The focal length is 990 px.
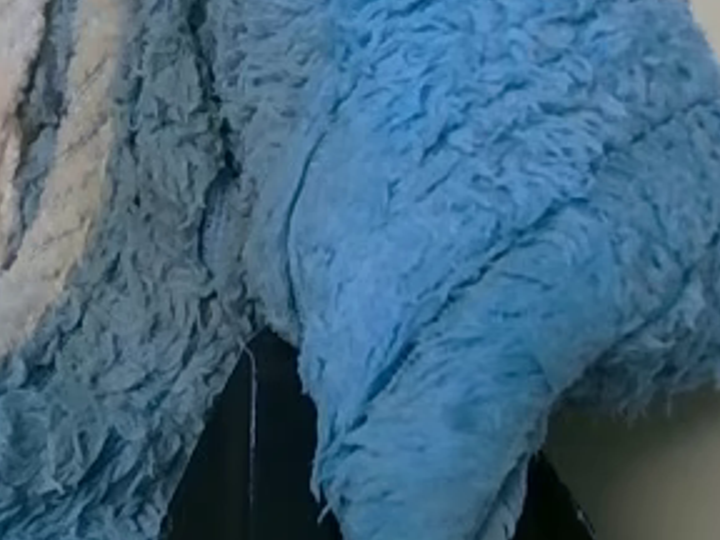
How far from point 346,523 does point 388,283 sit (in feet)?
0.076

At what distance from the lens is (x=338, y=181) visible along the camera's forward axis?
0.340 ft

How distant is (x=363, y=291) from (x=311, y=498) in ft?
0.068

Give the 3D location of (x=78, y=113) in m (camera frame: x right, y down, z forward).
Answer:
(-0.033, -0.018, 0.112)

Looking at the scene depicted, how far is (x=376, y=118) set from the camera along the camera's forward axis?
0.102 metres

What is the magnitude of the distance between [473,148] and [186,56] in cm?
3.7

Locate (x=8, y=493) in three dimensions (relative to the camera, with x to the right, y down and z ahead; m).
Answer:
(-0.038, 0.024, 0.103)

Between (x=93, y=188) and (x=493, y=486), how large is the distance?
2.22 inches

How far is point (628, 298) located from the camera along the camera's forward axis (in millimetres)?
96

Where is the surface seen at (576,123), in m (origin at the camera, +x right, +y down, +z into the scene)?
(0.021, -0.014, 0.098)

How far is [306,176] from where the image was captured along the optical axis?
106 mm

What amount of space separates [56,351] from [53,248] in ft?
0.040

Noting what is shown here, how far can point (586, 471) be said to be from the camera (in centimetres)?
13.2

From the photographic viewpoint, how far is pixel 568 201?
0.316ft

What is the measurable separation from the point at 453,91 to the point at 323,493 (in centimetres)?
4.2

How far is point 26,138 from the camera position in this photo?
114 mm

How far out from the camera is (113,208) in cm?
11.3

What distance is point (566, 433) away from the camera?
135 mm
